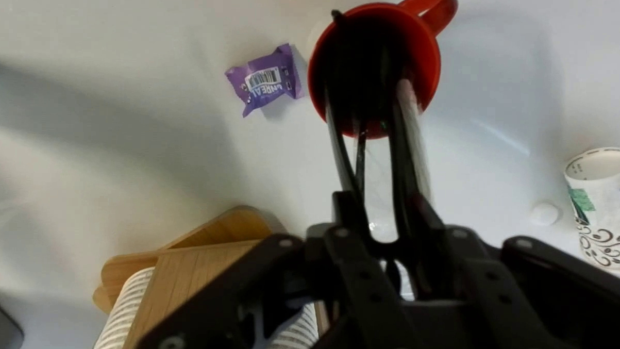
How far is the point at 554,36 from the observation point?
356mm

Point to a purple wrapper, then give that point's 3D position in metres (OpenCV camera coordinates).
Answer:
(264,80), at (-0.039, -0.081, 0.329)

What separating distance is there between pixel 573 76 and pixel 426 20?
0.21 metres

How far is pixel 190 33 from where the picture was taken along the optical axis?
327 mm

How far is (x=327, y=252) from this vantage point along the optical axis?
118 millimetres

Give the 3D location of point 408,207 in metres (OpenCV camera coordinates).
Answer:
(0.043, 0.014, 0.165)

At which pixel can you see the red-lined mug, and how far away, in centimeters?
(425, 53), 24.2 centimeters

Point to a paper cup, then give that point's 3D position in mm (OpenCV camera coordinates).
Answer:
(602, 213), at (291, 39, 378)

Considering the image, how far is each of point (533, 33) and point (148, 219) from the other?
42.3 cm

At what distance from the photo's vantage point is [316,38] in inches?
13.08

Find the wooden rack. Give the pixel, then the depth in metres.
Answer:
(197, 267), 0.360 metres

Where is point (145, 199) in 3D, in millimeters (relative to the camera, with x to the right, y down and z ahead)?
(-171, 26, 393)

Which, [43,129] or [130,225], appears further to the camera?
[130,225]

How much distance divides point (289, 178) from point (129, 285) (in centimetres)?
19.3

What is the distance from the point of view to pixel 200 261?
370 millimetres

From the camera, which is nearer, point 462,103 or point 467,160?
point 462,103

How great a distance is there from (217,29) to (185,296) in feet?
0.77

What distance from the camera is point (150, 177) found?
15.04 inches

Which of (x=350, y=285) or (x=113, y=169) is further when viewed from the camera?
(x=113, y=169)

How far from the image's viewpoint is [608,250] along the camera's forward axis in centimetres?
39.2

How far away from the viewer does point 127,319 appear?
32.4 centimetres

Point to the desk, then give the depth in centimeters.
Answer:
[497,84], 37.2 centimeters
